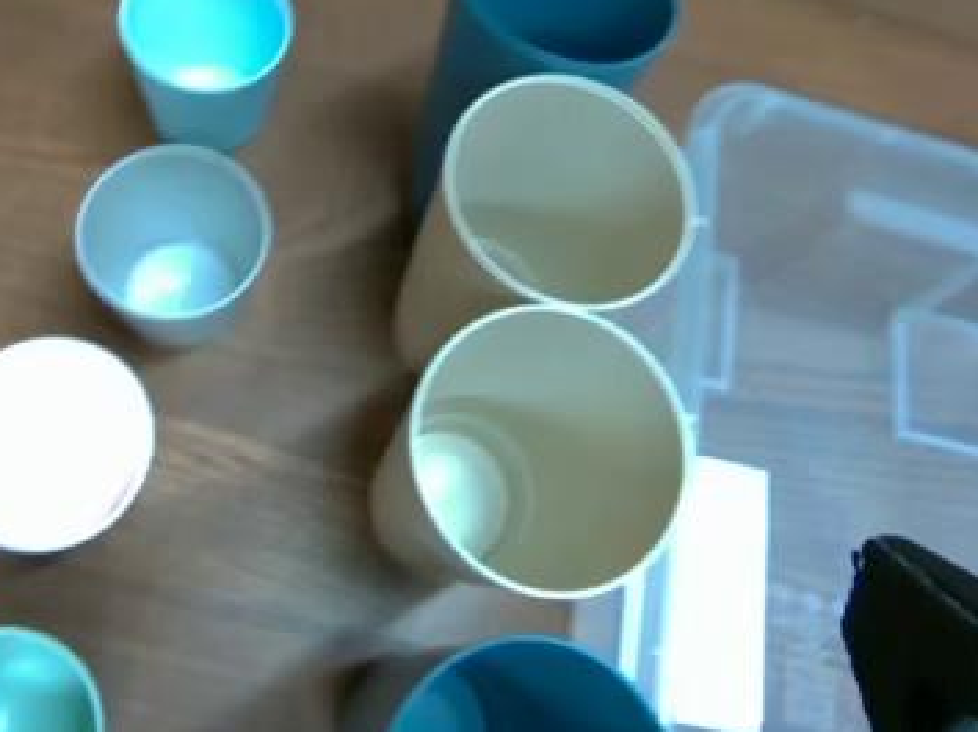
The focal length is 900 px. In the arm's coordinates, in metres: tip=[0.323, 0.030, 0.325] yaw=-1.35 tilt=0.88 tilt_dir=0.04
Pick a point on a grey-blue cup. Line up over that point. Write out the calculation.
Grey-blue cup: at (172, 244)
Going straight down, the gripper lands at: (256, 612)
Gap right in the picture ≈ -0.053 m
Gap up in the picture ≈ 0.167 m
Picture right, in the arm's axes = (cos(yaw), sin(yaw)) = (cos(-1.35), sin(-1.35)) = (0.219, -0.976)
Picture up, in the arm's axes = (-sin(yaw), cos(yaw)) = (0.976, 0.219)
Move = gap right × picture right + gap up × picture up = -0.053 × (0.219, -0.976) + 0.167 × (0.976, 0.219) = (0.151, 0.088) m
New position = tip + move = (0.323, 0.030) + (0.151, 0.088) = (0.474, 0.118) m
Distance to move = √(0.151² + 0.088²) = 0.175 m
Lined up to begin with (within 0.02 m)? 0.175 ≥ 0.02, so no
